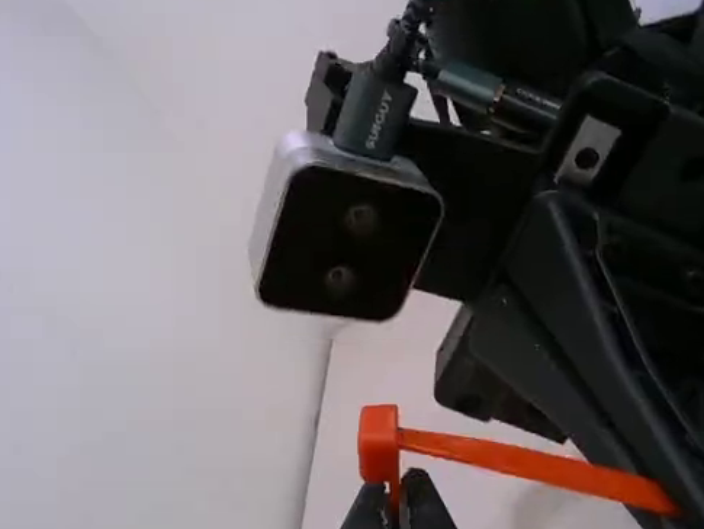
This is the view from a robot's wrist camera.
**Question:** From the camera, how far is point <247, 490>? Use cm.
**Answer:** That's 62.9 centimetres.

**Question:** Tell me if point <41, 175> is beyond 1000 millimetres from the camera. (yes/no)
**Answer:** no

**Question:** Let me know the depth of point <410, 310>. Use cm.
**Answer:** Looks like 96.2 centimetres.

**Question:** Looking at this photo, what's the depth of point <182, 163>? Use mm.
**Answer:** 925 millimetres from the camera.

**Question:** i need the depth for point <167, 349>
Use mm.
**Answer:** Point <167, 349> sits about 645 millimetres away.

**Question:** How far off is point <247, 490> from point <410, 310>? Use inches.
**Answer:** They're about 17.1 inches apart.

